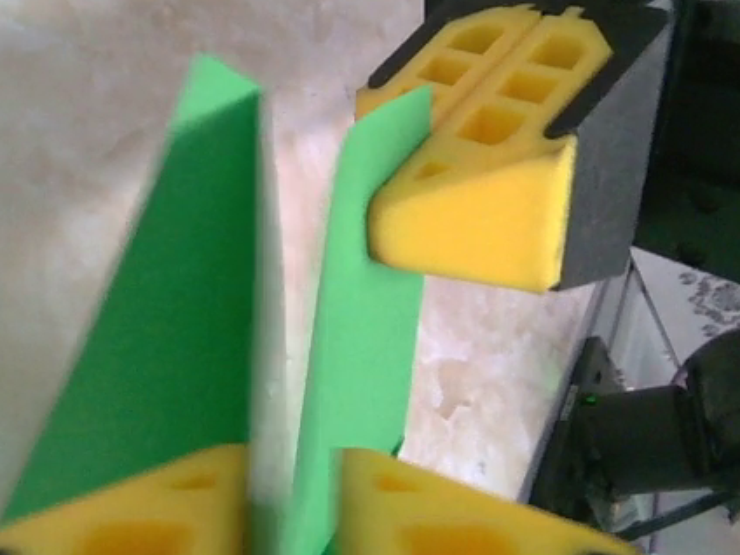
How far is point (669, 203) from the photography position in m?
0.174

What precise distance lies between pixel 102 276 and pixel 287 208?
3.97 inches

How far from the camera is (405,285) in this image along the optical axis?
0.156 metres

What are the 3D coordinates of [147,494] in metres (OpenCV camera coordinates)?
(-0.025, 0.024, 0.075)

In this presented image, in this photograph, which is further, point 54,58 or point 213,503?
point 54,58

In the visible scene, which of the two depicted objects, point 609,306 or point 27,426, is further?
point 609,306

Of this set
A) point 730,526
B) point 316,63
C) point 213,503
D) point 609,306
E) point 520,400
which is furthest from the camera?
point 730,526

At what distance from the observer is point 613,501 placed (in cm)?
45.9

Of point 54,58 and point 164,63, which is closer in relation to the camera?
point 54,58

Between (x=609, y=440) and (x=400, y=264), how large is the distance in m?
0.350

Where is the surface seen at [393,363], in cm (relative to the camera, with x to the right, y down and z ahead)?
(0.5, 1.9, 15.9)

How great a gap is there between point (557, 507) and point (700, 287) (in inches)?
15.87

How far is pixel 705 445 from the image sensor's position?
40.9cm

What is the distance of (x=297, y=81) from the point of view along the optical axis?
0.317 metres

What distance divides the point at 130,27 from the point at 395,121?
154 millimetres

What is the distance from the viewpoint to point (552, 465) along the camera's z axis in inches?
16.44

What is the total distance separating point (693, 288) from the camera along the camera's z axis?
2.372 feet

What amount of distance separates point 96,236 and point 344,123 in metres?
0.171

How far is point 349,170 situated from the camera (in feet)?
0.399

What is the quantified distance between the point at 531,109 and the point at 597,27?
0.085 feet

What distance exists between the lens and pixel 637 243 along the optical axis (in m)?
0.185

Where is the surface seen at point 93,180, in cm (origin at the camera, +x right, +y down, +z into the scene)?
(-8.7, -3.0, 20.6)

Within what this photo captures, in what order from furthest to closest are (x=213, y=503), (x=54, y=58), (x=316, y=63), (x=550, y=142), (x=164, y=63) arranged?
(x=316, y=63) → (x=164, y=63) → (x=54, y=58) → (x=550, y=142) → (x=213, y=503)
